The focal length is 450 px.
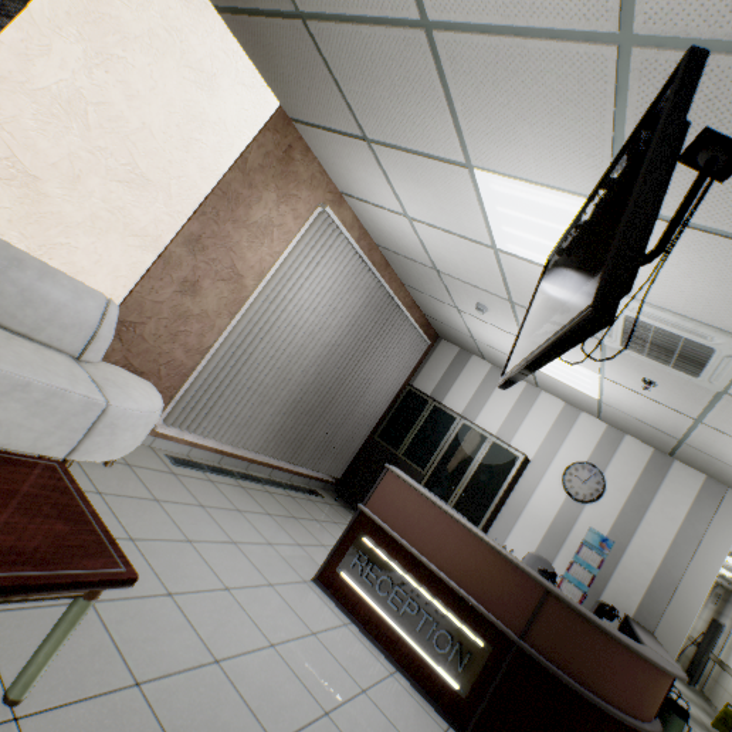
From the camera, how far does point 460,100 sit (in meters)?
2.51

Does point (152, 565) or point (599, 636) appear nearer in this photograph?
point (152, 565)

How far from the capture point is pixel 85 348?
3.54 metres

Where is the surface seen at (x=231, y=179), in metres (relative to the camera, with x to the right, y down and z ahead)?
(-1.17, -1.65, 3.98)

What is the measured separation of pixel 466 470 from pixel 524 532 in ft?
3.97

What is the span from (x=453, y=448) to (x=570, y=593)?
2421mm

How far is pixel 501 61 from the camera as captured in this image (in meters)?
2.10

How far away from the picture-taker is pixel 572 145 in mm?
2286

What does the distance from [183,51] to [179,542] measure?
11.6 feet

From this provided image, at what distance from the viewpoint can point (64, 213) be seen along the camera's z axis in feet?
10.7

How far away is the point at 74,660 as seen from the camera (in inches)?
81.1

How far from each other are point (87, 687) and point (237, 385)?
3.30 metres

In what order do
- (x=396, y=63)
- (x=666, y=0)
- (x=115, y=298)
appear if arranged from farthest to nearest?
(x=115, y=298), (x=396, y=63), (x=666, y=0)

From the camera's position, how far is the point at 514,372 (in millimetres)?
2038

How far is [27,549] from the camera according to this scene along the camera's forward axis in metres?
1.62

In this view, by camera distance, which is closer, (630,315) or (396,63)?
(396,63)

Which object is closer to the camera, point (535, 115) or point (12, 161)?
point (535, 115)

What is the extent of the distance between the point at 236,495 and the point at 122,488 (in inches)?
57.9

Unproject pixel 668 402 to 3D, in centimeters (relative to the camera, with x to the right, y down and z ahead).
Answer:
(312, 36, 451)

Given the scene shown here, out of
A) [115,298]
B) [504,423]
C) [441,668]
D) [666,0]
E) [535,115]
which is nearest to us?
[666,0]

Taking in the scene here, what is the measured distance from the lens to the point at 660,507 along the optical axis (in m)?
6.01

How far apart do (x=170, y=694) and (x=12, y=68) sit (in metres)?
3.49

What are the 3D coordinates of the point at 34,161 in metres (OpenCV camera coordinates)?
(-2.13, -1.34, 3.00)
